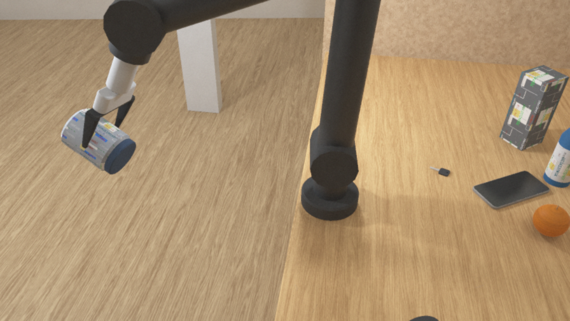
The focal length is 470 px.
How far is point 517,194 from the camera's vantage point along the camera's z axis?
102.2 cm

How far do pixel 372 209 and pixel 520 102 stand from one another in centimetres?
46.3

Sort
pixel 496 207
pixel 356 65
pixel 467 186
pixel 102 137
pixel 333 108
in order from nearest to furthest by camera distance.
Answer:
pixel 356 65 → pixel 333 108 → pixel 102 137 → pixel 496 207 → pixel 467 186

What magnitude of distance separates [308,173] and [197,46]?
1.38m

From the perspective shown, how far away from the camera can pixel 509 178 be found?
106.6cm

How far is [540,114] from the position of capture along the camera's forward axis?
3.631 feet

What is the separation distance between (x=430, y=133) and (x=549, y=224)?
0.39 metres

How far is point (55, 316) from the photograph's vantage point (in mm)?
1508

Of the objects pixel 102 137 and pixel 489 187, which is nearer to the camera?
pixel 102 137

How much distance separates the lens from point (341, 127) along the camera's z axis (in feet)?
2.79

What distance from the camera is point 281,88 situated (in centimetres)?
267.6

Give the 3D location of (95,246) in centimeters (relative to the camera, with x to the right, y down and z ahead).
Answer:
(-69.7, 31.6, 174.0)

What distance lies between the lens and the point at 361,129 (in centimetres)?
122.9

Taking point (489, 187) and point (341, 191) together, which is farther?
point (489, 187)

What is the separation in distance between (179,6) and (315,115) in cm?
61.4

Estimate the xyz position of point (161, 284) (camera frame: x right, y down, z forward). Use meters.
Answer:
(-0.418, 0.420, 1.610)

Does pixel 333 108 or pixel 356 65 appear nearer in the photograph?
pixel 356 65

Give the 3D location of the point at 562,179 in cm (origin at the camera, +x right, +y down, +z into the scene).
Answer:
(60.8, 4.1, 104.0)

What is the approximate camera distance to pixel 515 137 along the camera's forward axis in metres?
1.16

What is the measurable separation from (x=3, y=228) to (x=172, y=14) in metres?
1.48

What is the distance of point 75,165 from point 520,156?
1.79m

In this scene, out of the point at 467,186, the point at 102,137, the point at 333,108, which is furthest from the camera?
the point at 467,186

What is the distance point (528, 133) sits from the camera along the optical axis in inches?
44.44
